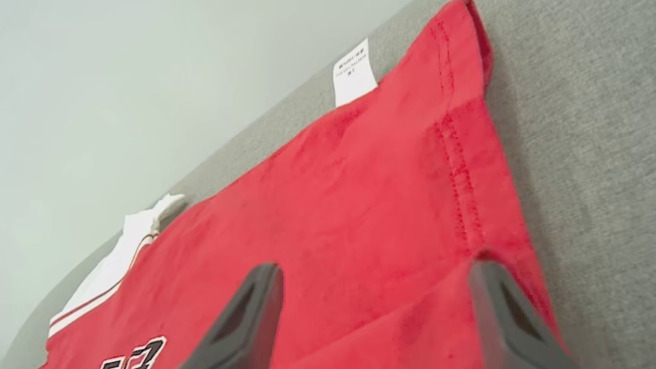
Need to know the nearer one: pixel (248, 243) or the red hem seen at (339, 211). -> red hem seen at (339, 211)
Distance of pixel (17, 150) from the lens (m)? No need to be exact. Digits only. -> 0.65
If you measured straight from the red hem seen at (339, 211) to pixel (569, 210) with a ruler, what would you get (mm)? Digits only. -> 98
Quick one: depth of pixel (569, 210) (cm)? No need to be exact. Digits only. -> 14
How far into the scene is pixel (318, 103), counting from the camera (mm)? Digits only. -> 318
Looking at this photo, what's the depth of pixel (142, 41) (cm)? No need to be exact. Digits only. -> 52
